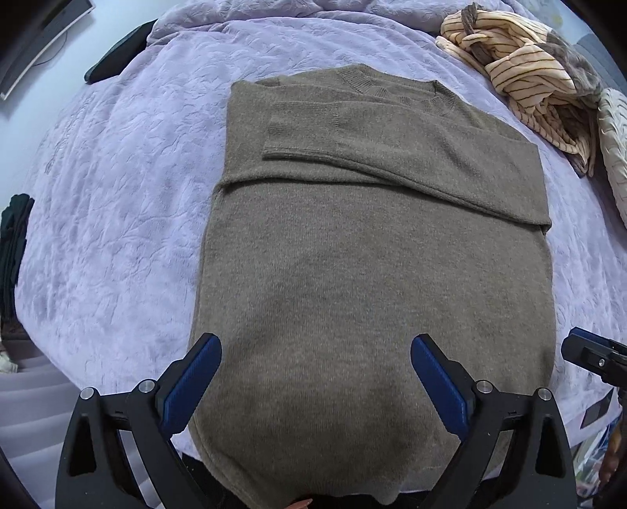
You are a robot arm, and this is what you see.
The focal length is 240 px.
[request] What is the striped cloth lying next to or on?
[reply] The striped cloth is lying on the pale purple cover.
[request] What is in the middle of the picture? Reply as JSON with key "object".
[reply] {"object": "folded sweater"}
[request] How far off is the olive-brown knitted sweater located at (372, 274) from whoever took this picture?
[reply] 207 millimeters.
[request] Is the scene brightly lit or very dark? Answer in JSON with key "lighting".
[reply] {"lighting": "brightly lit"}
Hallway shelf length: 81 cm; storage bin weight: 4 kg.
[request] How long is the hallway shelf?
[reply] 81 cm
